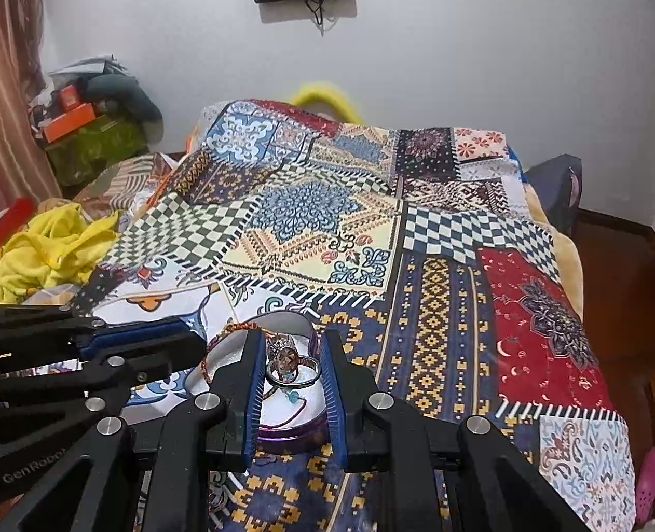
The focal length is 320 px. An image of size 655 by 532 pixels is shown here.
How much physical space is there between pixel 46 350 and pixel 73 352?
0.048 ft

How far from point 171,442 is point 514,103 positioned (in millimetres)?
1533

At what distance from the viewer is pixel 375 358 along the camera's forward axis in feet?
0.754

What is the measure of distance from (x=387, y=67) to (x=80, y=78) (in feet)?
4.830

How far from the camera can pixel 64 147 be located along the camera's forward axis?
3.700 feet

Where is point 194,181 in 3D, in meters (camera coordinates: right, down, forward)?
(-0.233, -0.150, 0.519)

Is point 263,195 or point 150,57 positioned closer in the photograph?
point 263,195

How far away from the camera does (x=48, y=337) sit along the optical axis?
0.333ft

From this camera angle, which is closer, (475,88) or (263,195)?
(263,195)

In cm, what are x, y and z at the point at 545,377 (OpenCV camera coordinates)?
(16.7, 8.3, 19.0)

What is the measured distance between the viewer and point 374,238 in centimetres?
32.3

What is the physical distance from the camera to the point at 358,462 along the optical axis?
0.220 ft

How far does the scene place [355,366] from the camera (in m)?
0.098

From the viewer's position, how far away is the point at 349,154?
2.067 ft

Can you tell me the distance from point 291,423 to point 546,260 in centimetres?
38.8

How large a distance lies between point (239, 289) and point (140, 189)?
0.830m

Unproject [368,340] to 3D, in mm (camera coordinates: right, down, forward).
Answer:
(33, 57, 243)

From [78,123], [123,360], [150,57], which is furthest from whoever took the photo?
[150,57]

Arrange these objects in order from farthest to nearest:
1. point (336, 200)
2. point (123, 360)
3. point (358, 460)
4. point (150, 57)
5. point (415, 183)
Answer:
point (150, 57), point (415, 183), point (336, 200), point (123, 360), point (358, 460)

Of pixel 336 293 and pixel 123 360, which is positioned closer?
pixel 123 360

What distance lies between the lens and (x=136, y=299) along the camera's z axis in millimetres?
254

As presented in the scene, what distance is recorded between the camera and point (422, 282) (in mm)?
279

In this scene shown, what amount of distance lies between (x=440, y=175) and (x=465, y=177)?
5.5 cm
